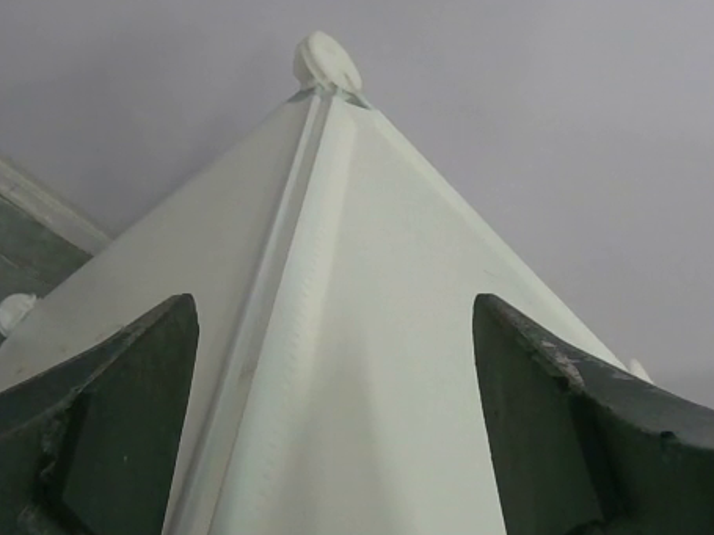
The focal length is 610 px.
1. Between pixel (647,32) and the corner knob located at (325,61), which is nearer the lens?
corner knob located at (325,61)
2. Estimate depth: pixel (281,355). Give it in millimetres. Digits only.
157
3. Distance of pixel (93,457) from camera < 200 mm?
Yes.
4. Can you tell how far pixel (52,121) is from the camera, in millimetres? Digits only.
442
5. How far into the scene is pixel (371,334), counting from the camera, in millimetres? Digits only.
197
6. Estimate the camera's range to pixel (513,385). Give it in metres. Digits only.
0.115
